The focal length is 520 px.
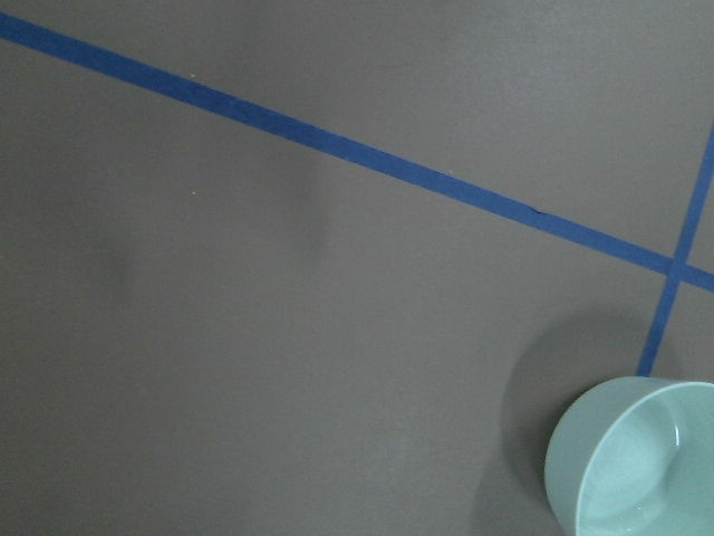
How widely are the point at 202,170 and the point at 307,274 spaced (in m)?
0.07

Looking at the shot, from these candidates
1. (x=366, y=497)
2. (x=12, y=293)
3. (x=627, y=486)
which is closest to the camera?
(x=12, y=293)

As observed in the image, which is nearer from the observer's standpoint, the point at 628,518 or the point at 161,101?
the point at 161,101

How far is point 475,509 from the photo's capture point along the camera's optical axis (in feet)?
0.93

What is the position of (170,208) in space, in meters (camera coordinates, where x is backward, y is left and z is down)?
(-0.234, 0.084, -0.028)

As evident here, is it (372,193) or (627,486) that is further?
(627,486)

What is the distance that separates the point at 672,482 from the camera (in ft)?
0.99

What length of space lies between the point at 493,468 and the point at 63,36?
29.4 centimetres

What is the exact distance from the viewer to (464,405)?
0.901 feet

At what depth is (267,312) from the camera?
24.8 centimetres

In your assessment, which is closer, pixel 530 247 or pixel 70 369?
pixel 70 369

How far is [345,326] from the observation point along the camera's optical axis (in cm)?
25.6

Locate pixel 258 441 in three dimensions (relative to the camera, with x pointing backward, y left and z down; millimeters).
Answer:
(-253, 48, 84)

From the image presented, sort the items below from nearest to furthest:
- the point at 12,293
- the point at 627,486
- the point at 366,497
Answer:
the point at 12,293 < the point at 366,497 < the point at 627,486

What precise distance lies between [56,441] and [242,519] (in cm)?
9.5

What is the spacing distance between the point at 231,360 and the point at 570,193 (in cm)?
19.4

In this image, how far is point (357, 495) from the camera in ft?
0.88

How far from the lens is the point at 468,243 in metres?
0.27

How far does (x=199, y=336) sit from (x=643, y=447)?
0.839 ft

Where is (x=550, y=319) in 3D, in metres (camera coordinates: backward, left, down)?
(-0.280, -0.104, 0.027)

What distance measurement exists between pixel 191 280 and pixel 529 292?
0.564 feet

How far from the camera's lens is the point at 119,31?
0.731ft

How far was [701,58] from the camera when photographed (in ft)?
0.92
